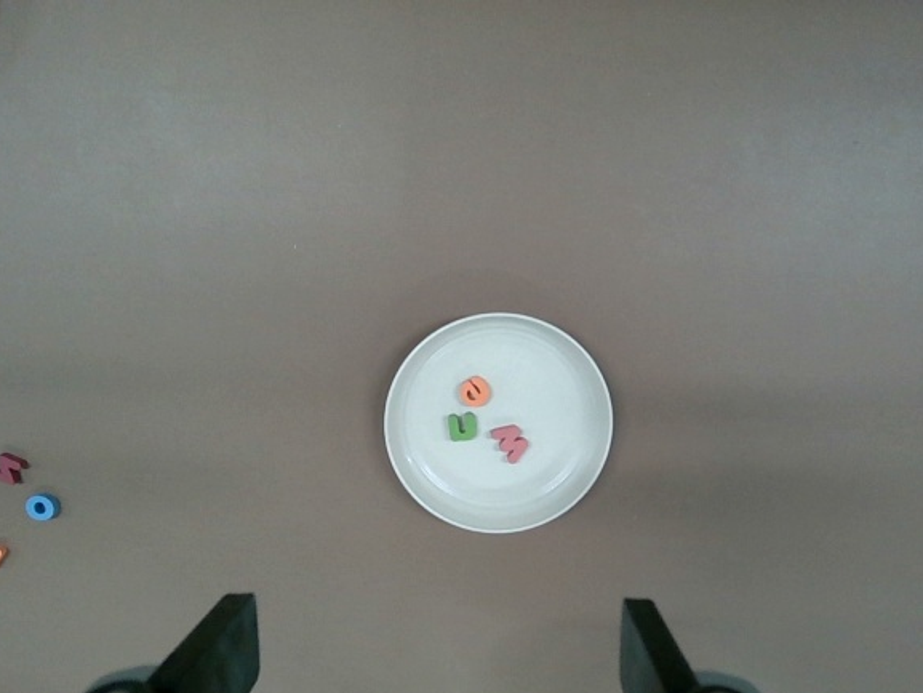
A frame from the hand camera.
What is the distance that the fingertips are from the beige plate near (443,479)? approx. 15.9 inches
